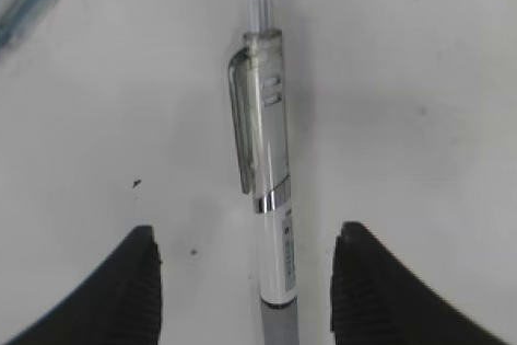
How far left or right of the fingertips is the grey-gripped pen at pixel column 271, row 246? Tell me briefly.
Roughly 0.9 cm to the right for the grey-gripped pen at pixel column 271, row 246.
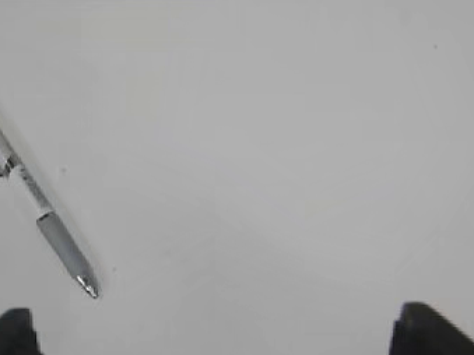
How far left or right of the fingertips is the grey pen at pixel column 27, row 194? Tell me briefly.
Roughly 10.2 cm to the left for the grey pen at pixel column 27, row 194.
